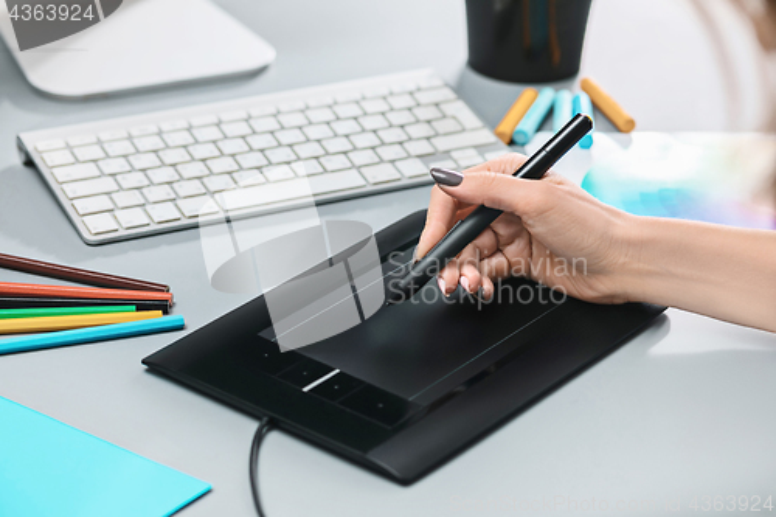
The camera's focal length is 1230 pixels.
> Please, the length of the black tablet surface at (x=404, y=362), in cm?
24.9 cm.
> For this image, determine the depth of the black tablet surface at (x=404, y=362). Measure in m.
0.591 m.
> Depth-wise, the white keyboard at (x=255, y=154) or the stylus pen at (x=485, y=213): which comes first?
The stylus pen.
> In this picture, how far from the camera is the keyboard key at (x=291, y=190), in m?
0.720 m.
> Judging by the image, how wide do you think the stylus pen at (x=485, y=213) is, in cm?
1.0 cm.
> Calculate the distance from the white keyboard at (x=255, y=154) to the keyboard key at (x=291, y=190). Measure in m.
0.042 m.
